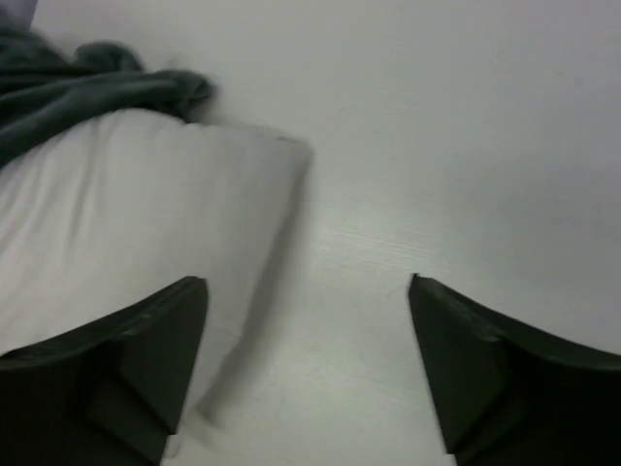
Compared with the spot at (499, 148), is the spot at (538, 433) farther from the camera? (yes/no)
no

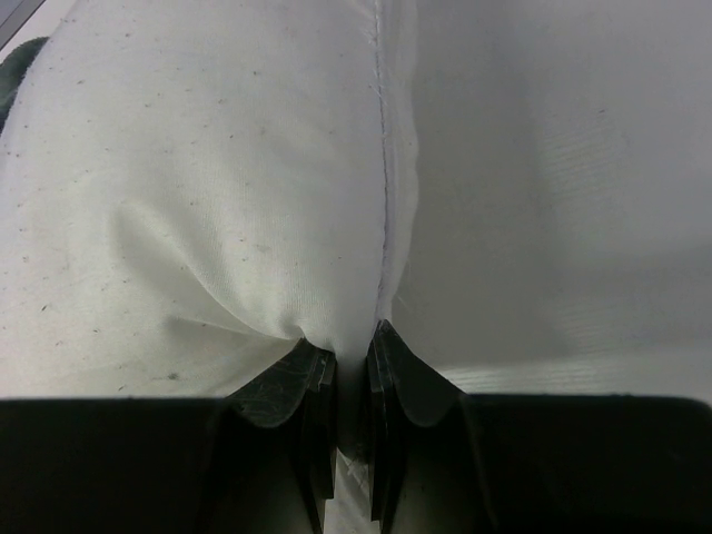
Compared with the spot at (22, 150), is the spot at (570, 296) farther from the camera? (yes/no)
yes

